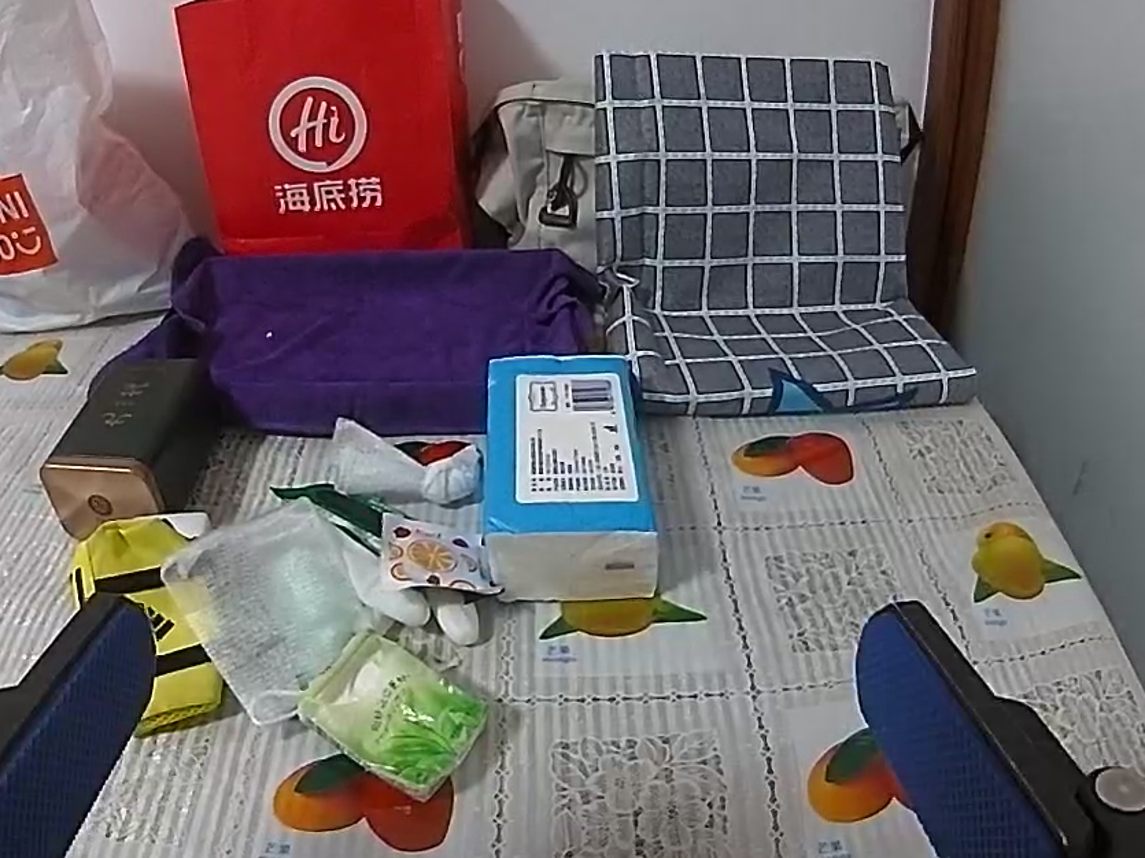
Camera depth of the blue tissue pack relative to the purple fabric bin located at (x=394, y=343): closer.
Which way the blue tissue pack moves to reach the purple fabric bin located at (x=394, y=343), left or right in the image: left.
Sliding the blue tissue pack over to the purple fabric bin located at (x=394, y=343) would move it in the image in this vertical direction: up.
